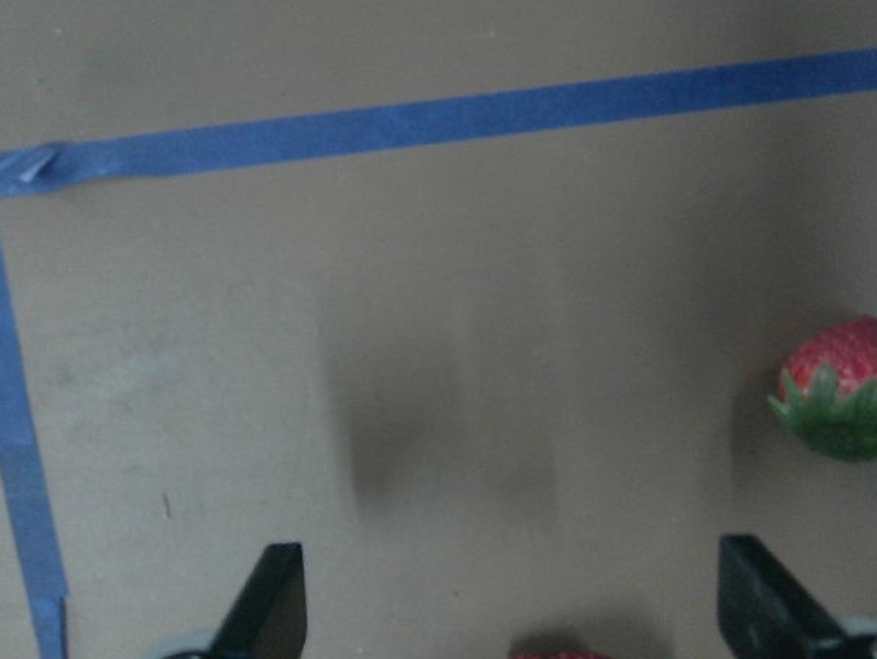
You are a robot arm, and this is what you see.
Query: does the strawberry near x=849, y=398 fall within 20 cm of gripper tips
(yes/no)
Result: yes
